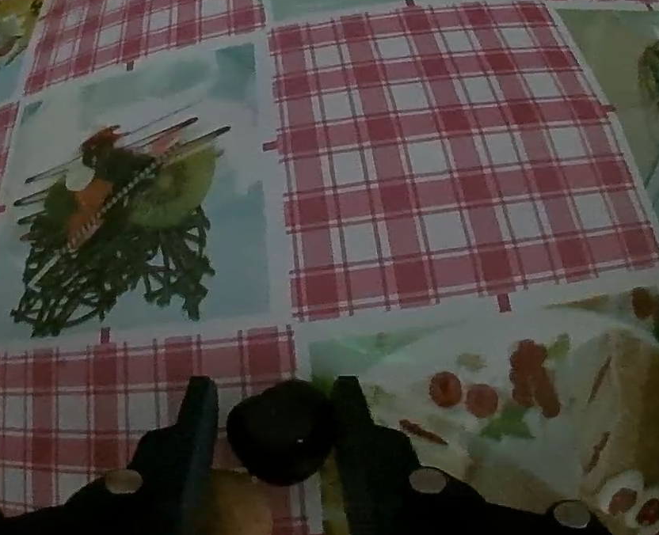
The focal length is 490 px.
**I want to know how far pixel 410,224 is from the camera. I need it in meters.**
0.15 meters

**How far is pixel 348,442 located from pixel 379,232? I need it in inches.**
3 inches

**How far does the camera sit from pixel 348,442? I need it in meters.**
0.09 meters

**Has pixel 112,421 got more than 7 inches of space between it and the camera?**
no

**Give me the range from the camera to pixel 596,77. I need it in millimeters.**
163 millimeters

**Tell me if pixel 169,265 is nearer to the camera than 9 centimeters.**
no

